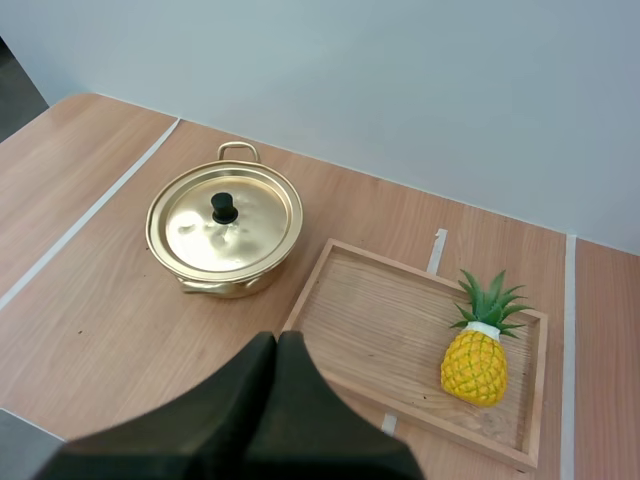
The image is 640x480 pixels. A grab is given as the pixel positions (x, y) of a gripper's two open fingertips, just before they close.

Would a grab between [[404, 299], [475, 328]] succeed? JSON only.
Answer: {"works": false, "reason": "finger_hits_object"}

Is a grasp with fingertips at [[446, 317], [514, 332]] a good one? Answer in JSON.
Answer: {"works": true}

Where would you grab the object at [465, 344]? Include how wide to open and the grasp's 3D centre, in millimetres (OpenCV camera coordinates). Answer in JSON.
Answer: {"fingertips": [[443, 330], [508, 348]], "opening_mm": 64, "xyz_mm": [151, 96, 384]}

